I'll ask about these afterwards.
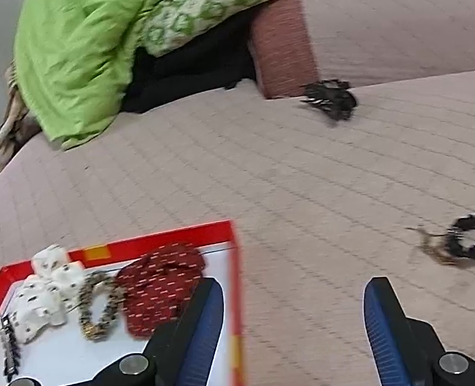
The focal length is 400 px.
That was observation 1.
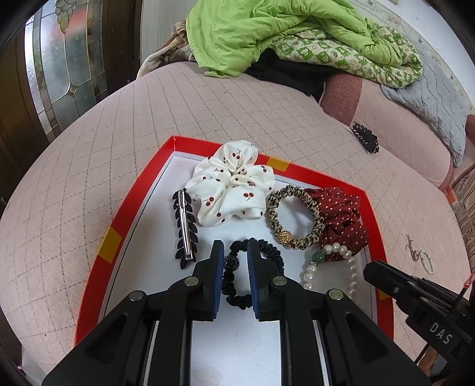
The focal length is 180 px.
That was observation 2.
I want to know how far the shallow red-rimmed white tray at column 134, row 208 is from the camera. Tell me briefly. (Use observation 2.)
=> Approximately 5.7 inches.
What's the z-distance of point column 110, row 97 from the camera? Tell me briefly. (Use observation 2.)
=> About 12.1 inches from the camera.
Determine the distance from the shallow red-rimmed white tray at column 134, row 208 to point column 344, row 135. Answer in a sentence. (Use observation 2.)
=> My estimate is 18.5 inches.
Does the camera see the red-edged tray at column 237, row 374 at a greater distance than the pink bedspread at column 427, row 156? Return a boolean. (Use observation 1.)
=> false
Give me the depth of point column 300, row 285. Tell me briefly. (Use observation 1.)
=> 11.7 inches from the camera.
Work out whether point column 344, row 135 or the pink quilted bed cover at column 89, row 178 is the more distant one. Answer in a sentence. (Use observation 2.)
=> Point column 344, row 135 is further away.
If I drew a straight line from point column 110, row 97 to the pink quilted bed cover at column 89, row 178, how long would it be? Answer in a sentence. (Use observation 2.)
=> The distance is about 11.1 inches.
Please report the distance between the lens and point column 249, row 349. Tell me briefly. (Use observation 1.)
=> Depth: 10.2 inches.
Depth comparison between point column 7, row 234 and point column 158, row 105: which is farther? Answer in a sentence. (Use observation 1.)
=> I'd go with point column 158, row 105.
